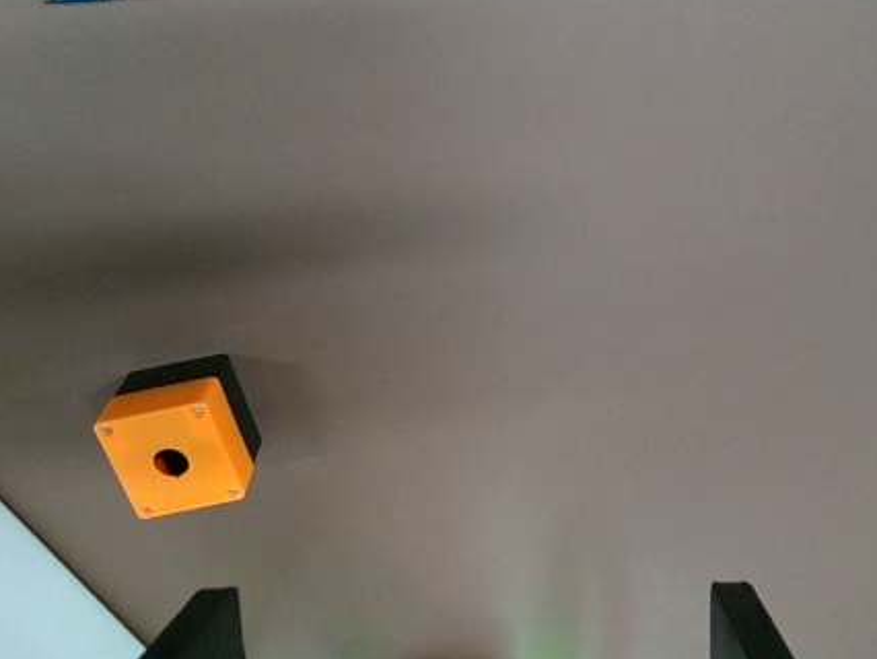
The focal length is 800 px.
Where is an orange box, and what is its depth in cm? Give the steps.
Pixel: (180, 449)
Edge pixels: (162, 367), (192, 510)
Span in pixels = √((192 - 162)² + (510 - 367)²) = 146 px
Physical span ≈ 9.9 cm
Depth = focal length × physical span / span in pixels = 800 × 9.9 / 146 = 54.2 cm
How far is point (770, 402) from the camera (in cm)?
61.7
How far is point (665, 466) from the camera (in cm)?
63.5
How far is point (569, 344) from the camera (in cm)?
57.6
